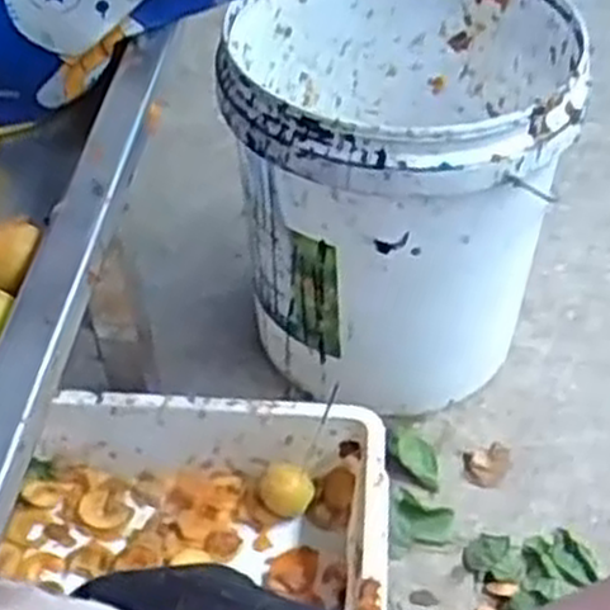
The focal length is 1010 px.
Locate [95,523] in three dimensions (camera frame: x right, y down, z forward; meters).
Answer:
(-0.187, 0.195, 0.918)

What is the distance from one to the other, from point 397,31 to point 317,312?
12.50 inches

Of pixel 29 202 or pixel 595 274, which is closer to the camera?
pixel 29 202

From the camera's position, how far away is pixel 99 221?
20.71 inches

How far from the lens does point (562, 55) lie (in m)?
0.949

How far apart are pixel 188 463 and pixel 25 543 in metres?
0.158

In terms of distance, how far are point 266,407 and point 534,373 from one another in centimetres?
31.9

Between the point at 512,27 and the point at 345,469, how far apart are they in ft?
1.520

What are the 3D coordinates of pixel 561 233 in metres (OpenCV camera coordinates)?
(0.317, -0.088, 1.241)

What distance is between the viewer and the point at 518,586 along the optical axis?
87.8 centimetres

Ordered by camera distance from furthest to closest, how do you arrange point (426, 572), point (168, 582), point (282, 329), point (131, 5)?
point (282, 329) → point (426, 572) → point (131, 5) → point (168, 582)

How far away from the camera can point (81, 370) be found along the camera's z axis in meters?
0.936

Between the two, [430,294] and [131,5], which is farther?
[430,294]

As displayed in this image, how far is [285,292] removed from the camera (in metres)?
0.942

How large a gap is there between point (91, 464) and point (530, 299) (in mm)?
519

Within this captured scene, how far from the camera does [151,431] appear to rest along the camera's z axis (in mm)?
926

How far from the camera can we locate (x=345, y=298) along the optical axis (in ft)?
2.978

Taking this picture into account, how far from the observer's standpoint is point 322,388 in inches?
39.90

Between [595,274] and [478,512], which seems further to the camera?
[595,274]

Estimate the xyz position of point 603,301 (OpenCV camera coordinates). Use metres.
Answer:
(0.347, -0.004, 1.168)

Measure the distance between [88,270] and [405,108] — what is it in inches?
26.38

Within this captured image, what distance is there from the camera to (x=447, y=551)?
0.907 meters

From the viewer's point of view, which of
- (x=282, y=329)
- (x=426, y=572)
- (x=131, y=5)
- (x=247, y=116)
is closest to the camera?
(x=131, y=5)
